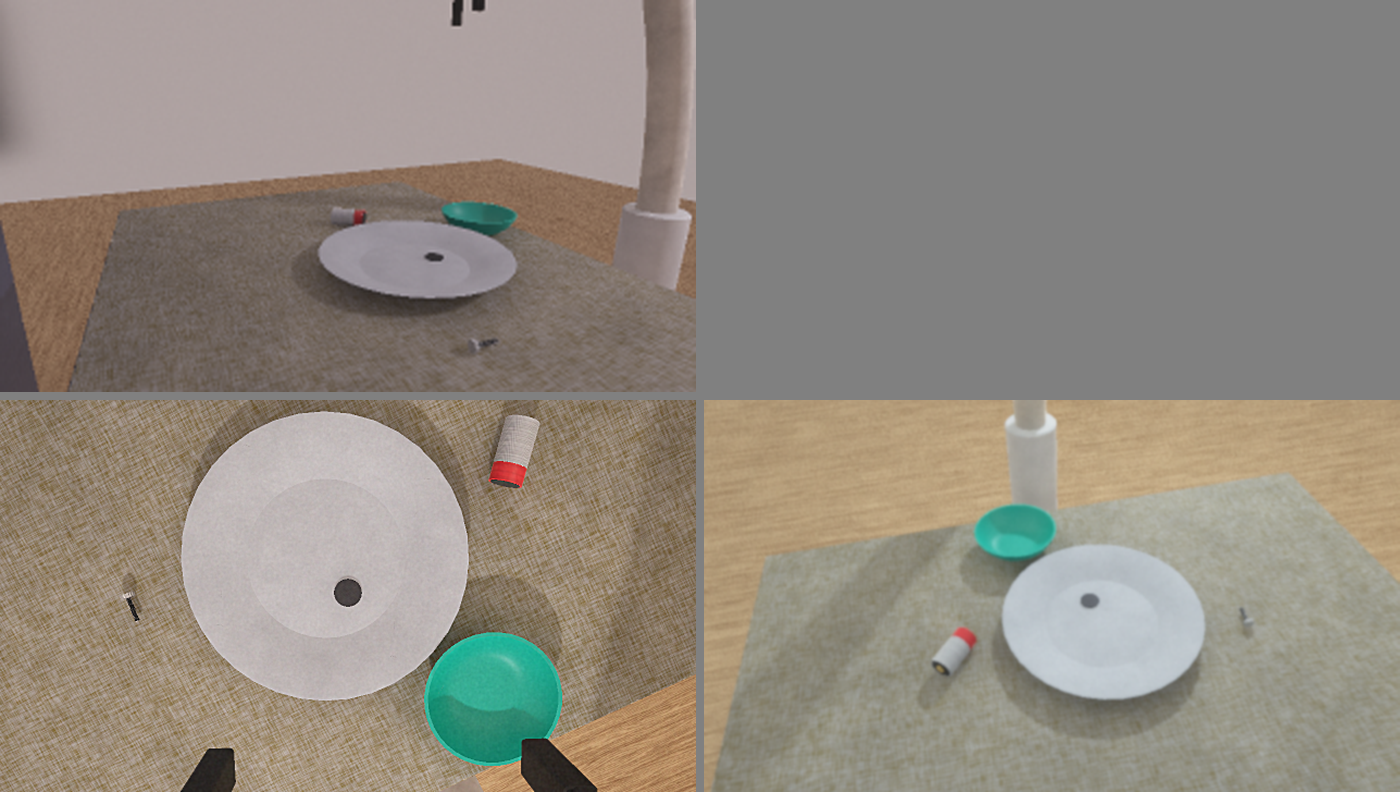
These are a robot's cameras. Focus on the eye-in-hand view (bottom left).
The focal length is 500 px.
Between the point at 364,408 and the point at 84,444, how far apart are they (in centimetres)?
23.2

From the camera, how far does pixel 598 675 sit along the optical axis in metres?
0.42

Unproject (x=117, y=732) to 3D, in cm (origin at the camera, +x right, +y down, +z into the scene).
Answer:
(-20.1, 11.8, 43.8)

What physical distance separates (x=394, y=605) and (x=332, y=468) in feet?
0.40

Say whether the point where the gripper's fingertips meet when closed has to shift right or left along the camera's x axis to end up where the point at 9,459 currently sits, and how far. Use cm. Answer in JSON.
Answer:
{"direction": "left", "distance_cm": 28.8}

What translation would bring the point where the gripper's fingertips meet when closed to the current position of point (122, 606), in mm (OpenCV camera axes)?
(-200, -38, 284)

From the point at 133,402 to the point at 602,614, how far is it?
421mm

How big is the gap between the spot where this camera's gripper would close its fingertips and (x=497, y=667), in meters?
0.30

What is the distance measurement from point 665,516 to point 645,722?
1145 millimetres

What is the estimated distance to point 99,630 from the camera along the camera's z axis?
429 mm

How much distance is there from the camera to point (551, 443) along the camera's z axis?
0.41 meters

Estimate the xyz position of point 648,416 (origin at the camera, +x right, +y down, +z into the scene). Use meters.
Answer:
(0.240, -0.143, 0.402)

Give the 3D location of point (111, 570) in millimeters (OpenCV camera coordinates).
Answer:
(-199, -21, 424)

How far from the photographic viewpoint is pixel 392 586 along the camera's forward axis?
1.364 ft

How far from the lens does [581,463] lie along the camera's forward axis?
407mm

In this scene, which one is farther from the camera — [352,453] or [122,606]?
[122,606]

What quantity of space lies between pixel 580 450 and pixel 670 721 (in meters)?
1.23

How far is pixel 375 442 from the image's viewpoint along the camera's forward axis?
1.287ft

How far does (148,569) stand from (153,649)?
0.07m

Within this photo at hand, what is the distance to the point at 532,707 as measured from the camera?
415 millimetres

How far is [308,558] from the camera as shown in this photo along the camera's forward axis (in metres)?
0.41

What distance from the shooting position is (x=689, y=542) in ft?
1.35
